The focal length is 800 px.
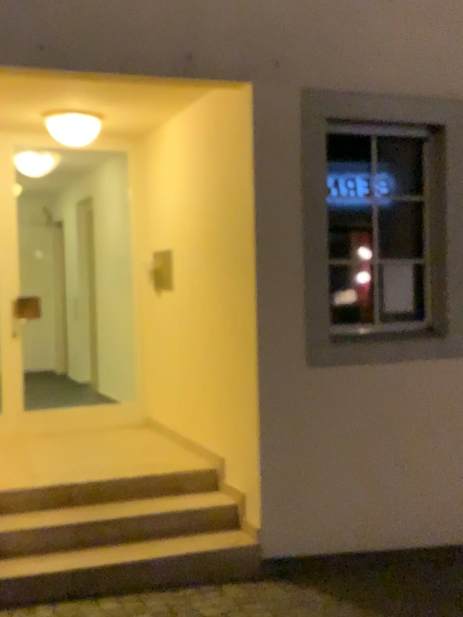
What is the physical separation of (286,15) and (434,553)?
3205 millimetres

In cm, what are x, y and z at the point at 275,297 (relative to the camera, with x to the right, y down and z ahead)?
(24, -6, 440)

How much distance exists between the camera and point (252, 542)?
4393 mm

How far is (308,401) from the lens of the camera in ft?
14.6

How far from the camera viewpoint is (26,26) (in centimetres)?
391

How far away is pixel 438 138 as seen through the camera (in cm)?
484

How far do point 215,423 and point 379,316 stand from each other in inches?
46.2

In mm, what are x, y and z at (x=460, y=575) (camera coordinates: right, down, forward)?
(1258, 1467, 4401)

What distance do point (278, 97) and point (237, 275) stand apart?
1.00 m

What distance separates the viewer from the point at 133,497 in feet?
14.9

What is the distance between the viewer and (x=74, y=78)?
4054mm

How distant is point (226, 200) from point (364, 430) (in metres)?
1.53

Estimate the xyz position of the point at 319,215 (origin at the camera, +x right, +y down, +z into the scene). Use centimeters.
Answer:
(49, -52, 447)

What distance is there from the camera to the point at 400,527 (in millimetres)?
4696

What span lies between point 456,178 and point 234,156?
4.66 feet

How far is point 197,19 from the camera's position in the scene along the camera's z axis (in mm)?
4181

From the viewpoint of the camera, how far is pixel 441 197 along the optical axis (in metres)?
4.87
